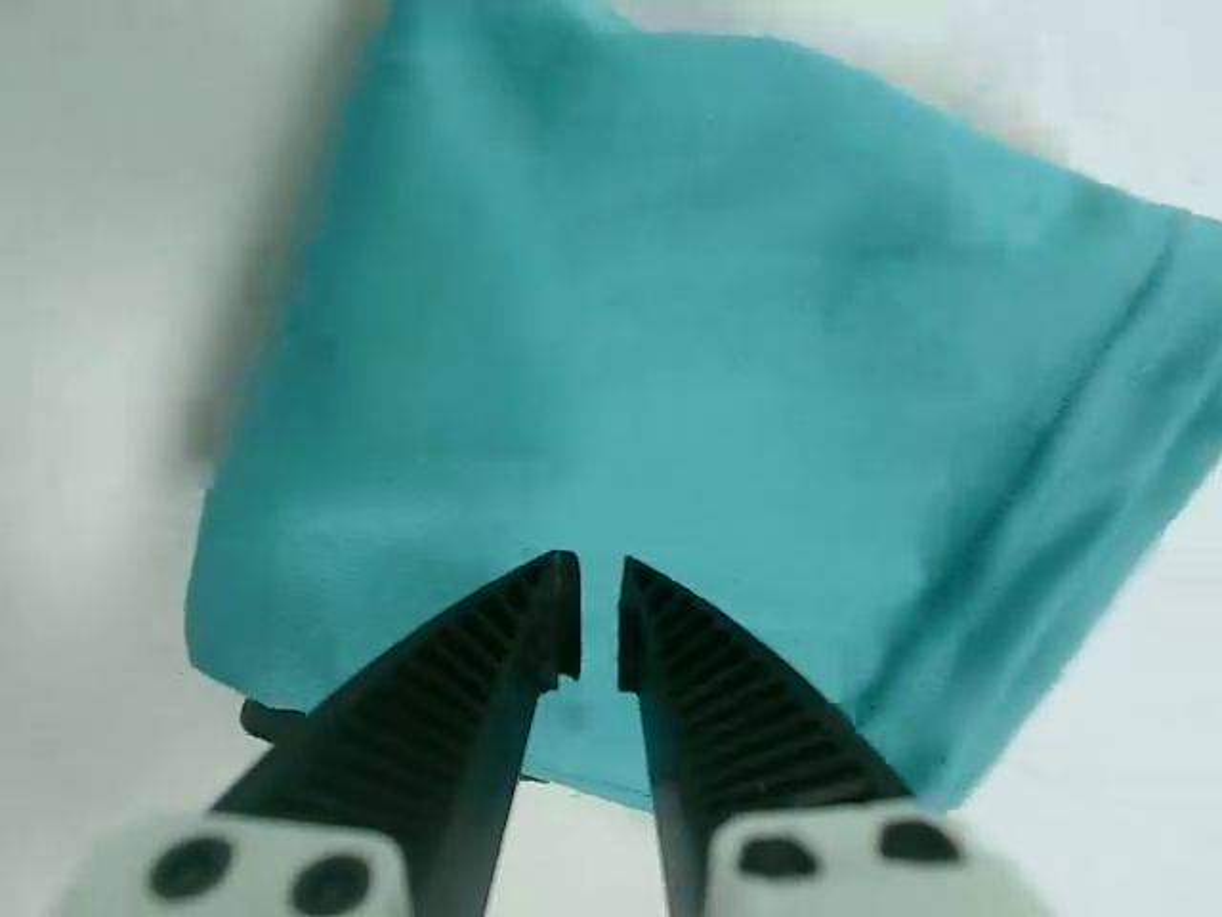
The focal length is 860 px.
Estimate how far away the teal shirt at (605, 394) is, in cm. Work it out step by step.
Real size: about 20.8 cm
Edges: (287, 307), (1146, 544)
Size in the image = sqrt((1146 - 287)^2 + (544 - 307)^2) = 891 px
Distance from the camera = focal length * real size / size in the image = 860 * 20.8 / 891 = 20.1 cm
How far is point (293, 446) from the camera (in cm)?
17.2
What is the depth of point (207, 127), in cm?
17.3
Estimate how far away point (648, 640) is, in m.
0.110
